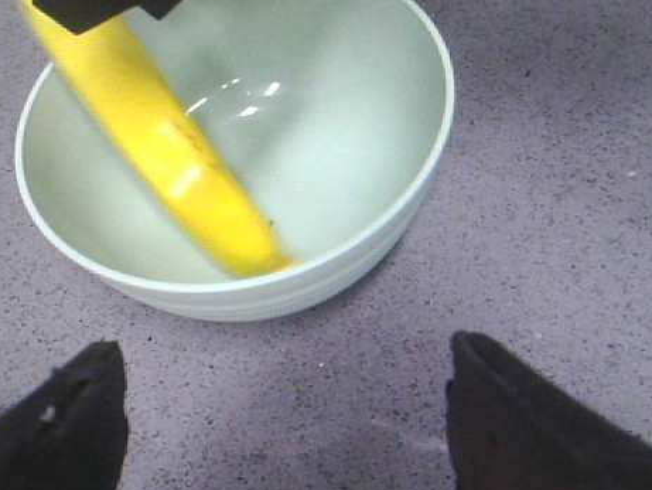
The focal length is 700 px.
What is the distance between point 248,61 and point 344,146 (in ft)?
0.24

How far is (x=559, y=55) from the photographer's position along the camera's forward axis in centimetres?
44.8

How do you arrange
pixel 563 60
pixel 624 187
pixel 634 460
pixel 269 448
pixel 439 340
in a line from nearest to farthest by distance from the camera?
pixel 634 460, pixel 269 448, pixel 439 340, pixel 624 187, pixel 563 60

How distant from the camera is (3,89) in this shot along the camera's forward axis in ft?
1.46

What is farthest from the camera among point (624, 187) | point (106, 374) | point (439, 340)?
point (624, 187)

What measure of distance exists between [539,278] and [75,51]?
0.25 m

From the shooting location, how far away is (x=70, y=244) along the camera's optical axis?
0.26 metres

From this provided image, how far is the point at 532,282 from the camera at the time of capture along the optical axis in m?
0.36

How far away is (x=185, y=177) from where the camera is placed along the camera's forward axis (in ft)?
1.01

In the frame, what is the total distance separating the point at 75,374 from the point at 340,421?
240 mm

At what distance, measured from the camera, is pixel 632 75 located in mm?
436

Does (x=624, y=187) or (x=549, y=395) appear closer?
(x=549, y=395)

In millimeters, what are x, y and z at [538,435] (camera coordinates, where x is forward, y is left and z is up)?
(83, -24, -22)

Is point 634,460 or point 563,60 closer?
point 634,460

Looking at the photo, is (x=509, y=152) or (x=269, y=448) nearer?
(x=269, y=448)

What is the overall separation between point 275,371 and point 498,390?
251mm

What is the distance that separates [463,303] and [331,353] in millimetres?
71

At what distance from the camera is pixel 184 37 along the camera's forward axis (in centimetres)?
36.7

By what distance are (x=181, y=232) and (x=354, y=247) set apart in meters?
0.13

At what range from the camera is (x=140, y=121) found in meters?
0.31

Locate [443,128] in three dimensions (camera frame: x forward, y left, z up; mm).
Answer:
(281, -47, 47)

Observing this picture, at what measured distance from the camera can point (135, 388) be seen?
33.4cm

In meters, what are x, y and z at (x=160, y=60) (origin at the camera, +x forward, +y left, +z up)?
(0.363, 0.088, 0.098)
